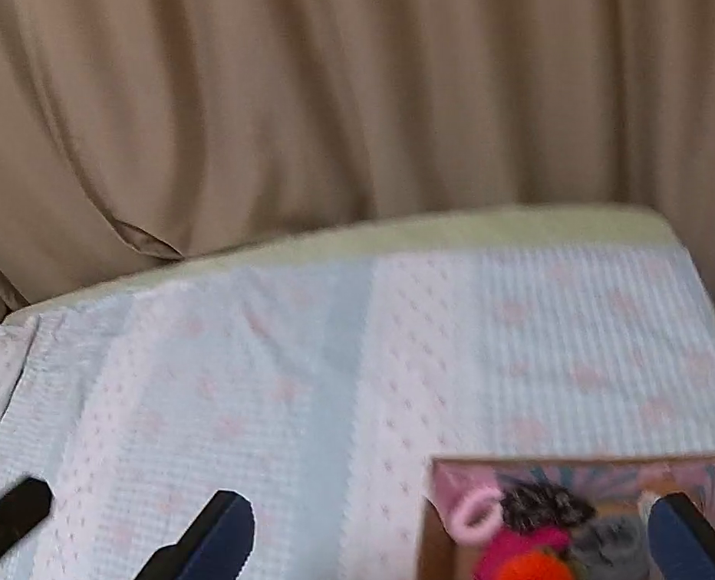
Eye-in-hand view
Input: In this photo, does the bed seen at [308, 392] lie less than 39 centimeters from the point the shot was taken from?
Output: Nope.
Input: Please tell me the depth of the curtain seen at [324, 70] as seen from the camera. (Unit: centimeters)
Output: 82.8
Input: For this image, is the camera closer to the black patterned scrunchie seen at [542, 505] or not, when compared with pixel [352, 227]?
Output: Yep.
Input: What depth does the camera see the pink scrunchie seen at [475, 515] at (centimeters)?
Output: 44.1
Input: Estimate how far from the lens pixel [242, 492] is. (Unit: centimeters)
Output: 60.0
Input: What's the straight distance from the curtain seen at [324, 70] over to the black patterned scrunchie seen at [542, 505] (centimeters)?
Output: 79.9
